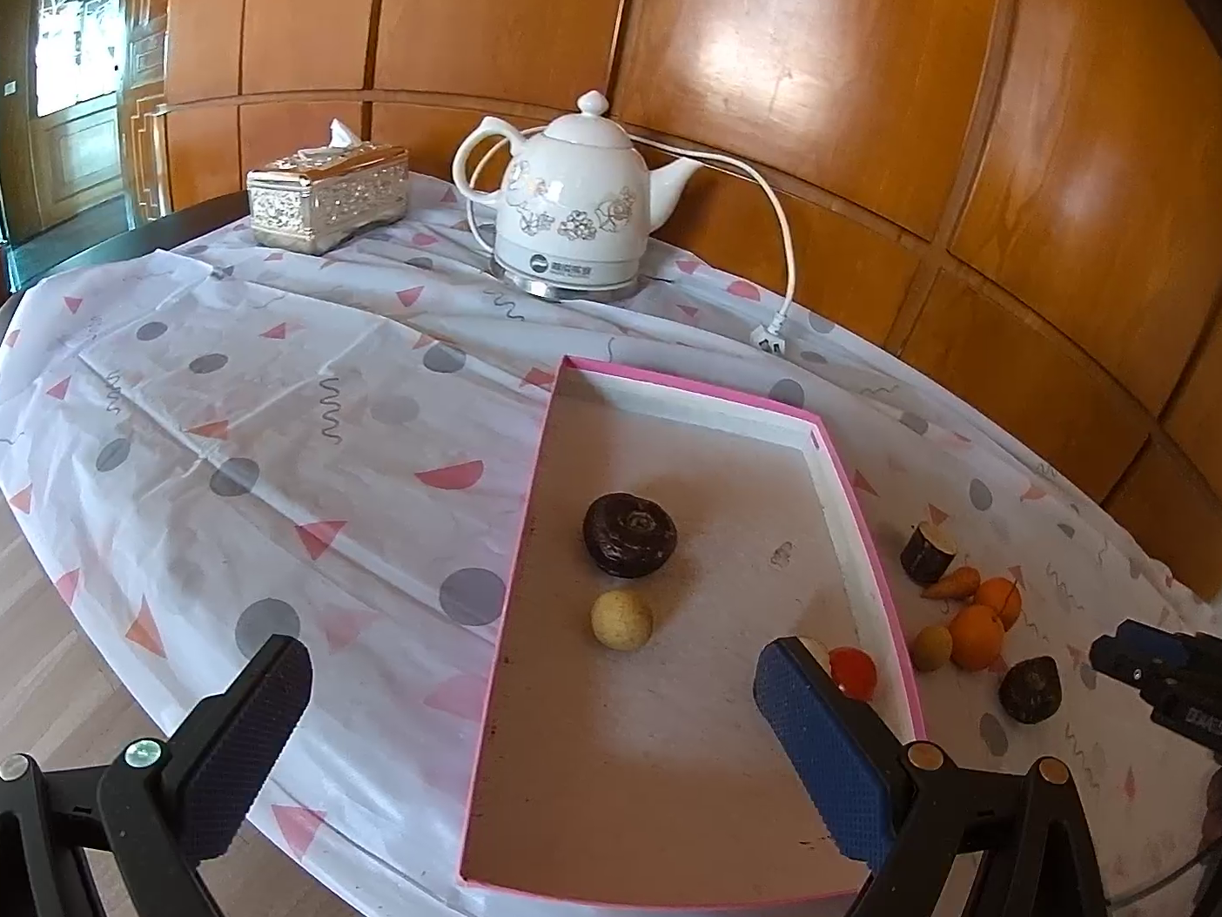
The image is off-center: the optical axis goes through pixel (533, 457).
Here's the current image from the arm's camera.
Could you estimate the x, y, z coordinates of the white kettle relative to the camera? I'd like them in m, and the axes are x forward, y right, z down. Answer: 0.418, 0.039, -0.242
